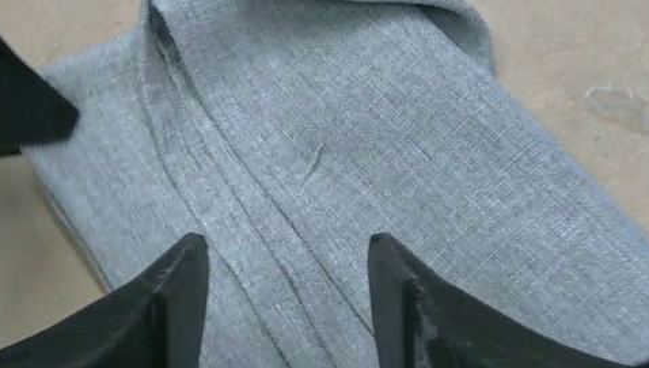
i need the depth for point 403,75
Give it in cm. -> 19.8
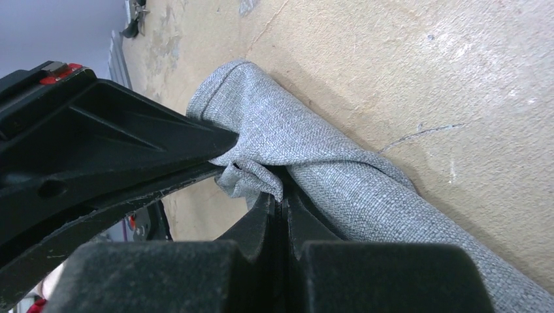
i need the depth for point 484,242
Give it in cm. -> 9.1
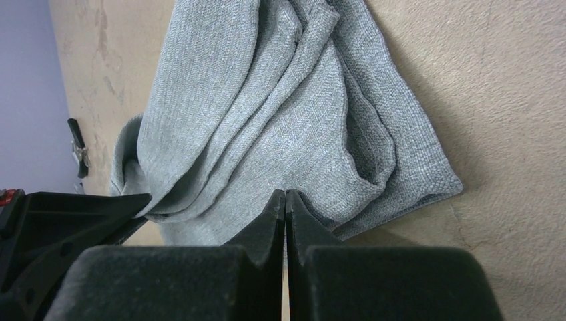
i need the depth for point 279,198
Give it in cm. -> 12.8
